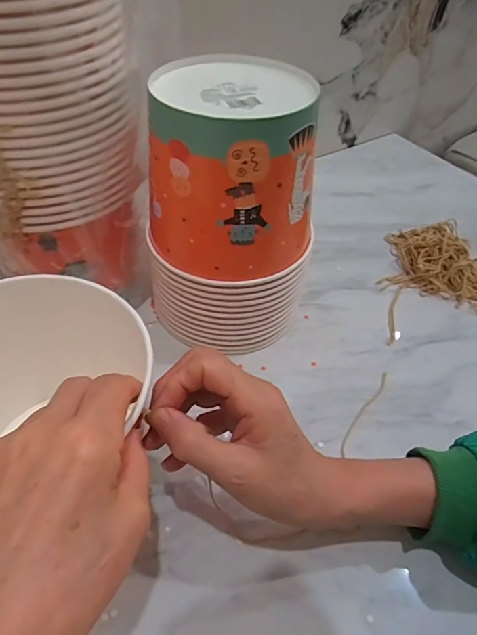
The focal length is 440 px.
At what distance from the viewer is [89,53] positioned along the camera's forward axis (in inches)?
11.36

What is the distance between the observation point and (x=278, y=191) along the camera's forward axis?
33.5 centimetres

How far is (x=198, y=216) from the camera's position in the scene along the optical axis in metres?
0.34

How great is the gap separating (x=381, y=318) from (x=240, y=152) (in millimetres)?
265

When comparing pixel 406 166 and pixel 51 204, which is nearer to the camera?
pixel 51 204

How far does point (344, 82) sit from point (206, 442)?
2.038 ft

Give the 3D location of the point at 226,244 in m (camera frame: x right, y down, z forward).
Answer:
(-0.010, -0.059, 0.351)

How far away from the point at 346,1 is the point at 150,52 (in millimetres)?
371

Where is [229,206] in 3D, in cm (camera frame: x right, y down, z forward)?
(-0.7, -8.4, 33.1)

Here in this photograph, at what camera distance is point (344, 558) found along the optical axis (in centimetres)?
32.3

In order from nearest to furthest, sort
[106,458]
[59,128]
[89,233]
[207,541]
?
[106,458] < [59,128] < [207,541] < [89,233]

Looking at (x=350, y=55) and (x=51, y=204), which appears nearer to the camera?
(x=51, y=204)

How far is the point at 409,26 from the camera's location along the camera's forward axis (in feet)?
2.23

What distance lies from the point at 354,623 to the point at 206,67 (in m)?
0.43

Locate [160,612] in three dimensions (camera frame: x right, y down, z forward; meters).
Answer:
(-0.053, 0.200, 0.297)

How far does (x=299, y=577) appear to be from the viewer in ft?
1.02

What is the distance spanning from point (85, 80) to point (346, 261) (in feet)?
1.18

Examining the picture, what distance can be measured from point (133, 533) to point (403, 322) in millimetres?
381

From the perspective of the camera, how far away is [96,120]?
1.027 feet

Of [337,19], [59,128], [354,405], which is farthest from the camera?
[337,19]

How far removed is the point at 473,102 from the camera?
0.91 meters

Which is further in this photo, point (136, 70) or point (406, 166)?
point (406, 166)

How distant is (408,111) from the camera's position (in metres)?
0.81
